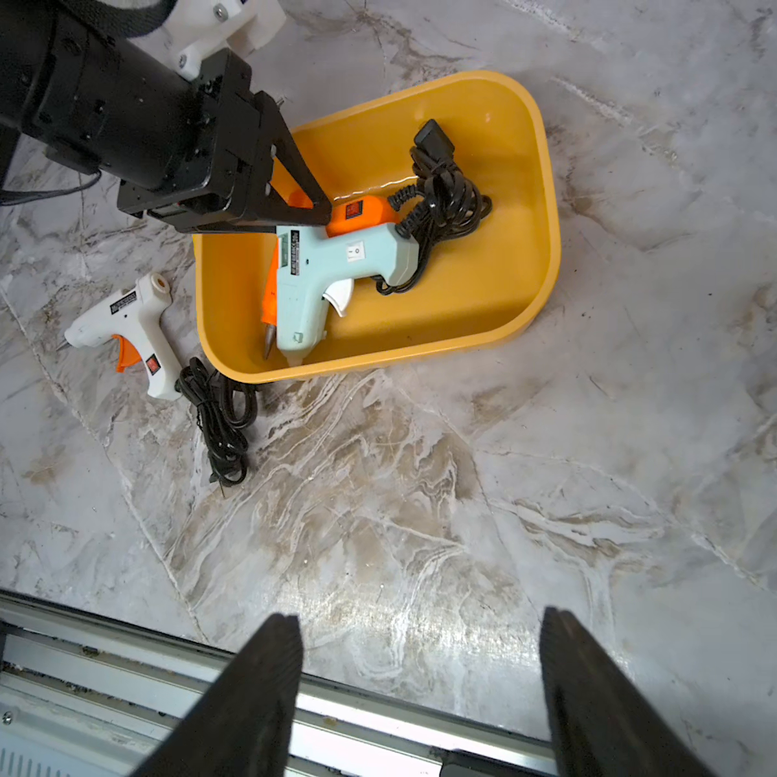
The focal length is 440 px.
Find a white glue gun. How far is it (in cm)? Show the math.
Pixel: (126, 314)
Endpoints: (117, 371), (169, 289)
Size in the image = √((169 − 117)² + (371 − 289)²) = 97 px
Real size ≈ 8.3 cm
Distance from the camera = focal length × real size ÷ size in the image = 440 × 8.3 ÷ 97 = 37.6 cm
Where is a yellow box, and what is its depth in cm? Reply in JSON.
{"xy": [480, 292], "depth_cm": 31.2}
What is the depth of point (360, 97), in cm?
36.6
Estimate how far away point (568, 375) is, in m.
0.29
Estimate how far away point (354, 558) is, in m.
0.32
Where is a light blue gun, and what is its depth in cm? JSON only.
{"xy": [321, 263], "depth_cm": 29.6}
